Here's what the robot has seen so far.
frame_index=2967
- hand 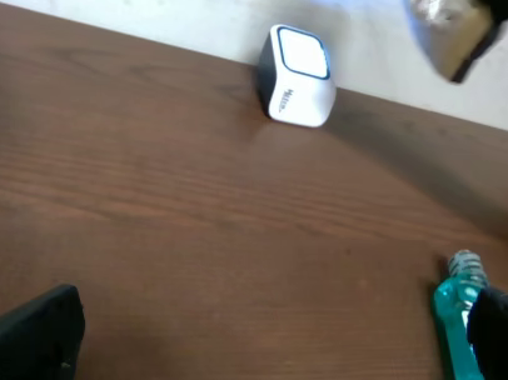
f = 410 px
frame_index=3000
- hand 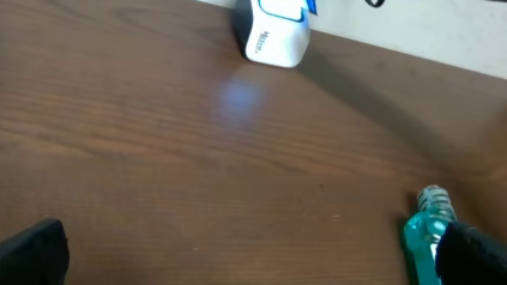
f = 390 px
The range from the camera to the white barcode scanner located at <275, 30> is 0.51 metres.
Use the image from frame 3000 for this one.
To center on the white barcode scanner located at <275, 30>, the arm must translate right.
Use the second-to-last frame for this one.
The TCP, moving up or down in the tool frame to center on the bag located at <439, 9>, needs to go 0.04 metres up.
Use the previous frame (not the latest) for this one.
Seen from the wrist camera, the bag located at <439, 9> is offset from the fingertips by 0.14 metres right.
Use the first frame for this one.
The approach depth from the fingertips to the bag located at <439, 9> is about 0.29 metres.
